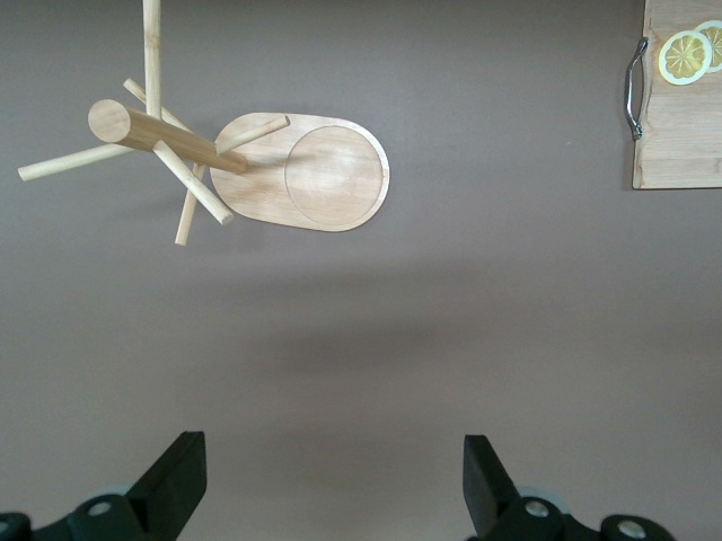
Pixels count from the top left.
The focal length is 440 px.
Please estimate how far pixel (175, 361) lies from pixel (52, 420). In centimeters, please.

19.2 cm

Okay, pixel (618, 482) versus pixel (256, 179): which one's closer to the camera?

pixel (256, 179)

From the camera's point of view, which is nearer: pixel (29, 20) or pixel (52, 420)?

pixel (29, 20)

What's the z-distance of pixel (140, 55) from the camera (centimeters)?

51.4 cm

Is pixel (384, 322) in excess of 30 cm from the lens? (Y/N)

Y

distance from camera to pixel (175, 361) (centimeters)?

57.7 cm

